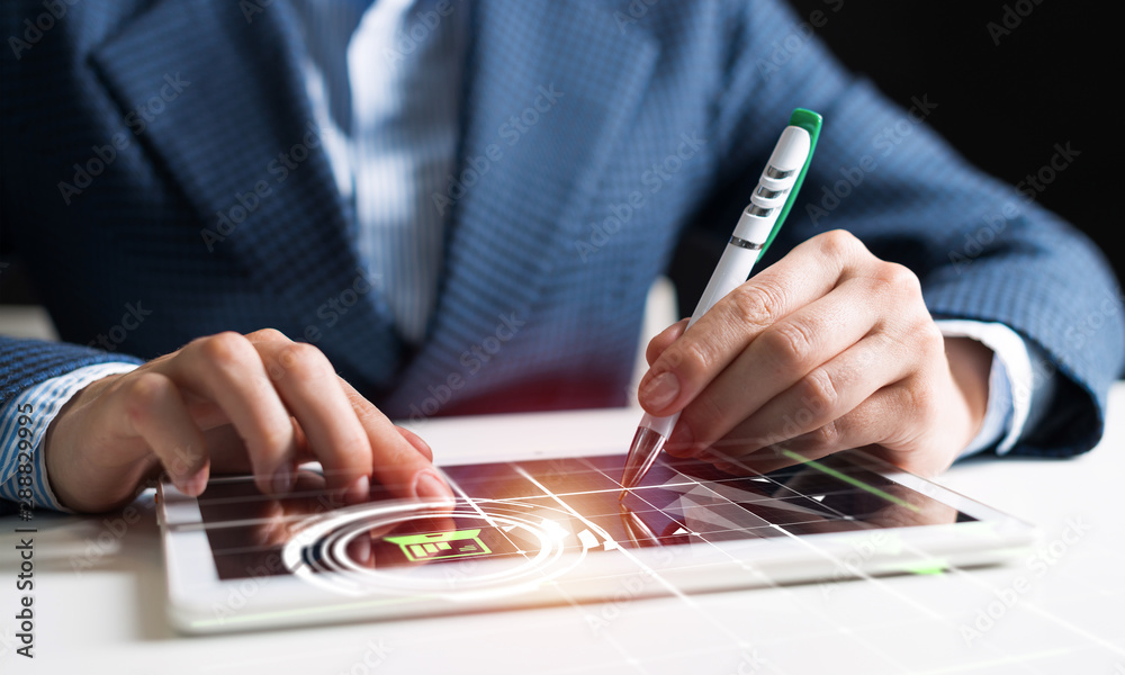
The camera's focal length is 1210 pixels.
camera depth of the white pen: 38.1 centimeters
shallower of the tablet computer and the point at [474, 225]: the tablet computer
the tablet screen at [552, 513] to the tablet computer at [556, 538] straight line: 1.8 centimeters
measured distance the white pen at [736, 263] to the pen clip at [813, 135]: 4.6 centimeters
the tablet screen camera range: 33.2 centimeters
greater camera distance (the pen clip, the point at [560, 243]): the point at [560, 243]
